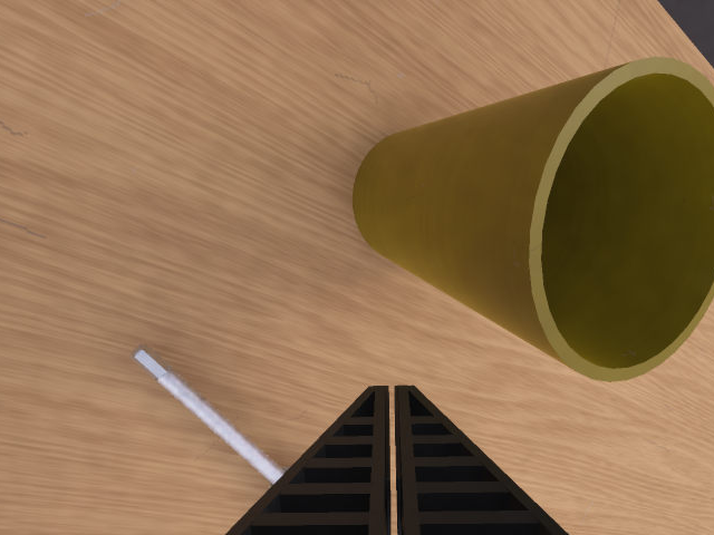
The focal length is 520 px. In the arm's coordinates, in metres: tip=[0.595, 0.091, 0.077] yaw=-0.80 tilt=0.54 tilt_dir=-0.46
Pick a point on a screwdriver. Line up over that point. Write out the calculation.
Screwdriver: pixel (205, 411)
Spot straight below the gripper: (278, 318)
Offset right in the picture ≈ -0.028 m
Offset up in the picture ≈ -0.022 m
Picture right, in the arm's axes = (cos(yaw), sin(yaw)) = (cos(-0.80), sin(-0.80)) = (0.697, -0.717)
Picture up, in the arm's axes = (-sin(yaw), cos(yaw)) = (0.717, 0.697)
Move = offset right × picture right + offset up × picture up = -0.028 × (0.697, -0.717) + (-0.022) × (0.717, 0.697) = (-0.035, 0.005) m
Goal = tip + move = (0.595, 0.091) + (-0.035, 0.005) = (0.560, 0.096) m
Distance to move = √((-0.035)² + 0.005²) = 0.035 m
Already lined up (within 0.02 m)? 0.035 ≥ 0.02, so no
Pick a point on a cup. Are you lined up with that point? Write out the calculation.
Cup: pixel (602, 217)
Spot straight below the gripper: (278, 318)
Offset right in the picture ≈ 0.079 m
Offset up in the picture ≈ 0.034 m
Picture right, in the arm's axes = (cos(yaw), sin(yaw)) = (cos(-0.80), sin(-0.80)) = (0.697, -0.717)
Picture up, in the arm's axes = (-sin(yaw), cos(yaw)) = (0.717, 0.697)
Move = offset right × picture right + offset up × picture up = 0.079 × (0.697, -0.717) + 0.034 × (0.717, 0.697) = (0.079, -0.033) m
Goal = tip + move = (0.595, 0.091) + (0.079, -0.033) = (0.674, 0.058) m
Distance to move = √(0.079² + (-0.033)²) = 0.086 m
Lined up (within 0.02 m)? 0.086 ≥ 0.02, so no
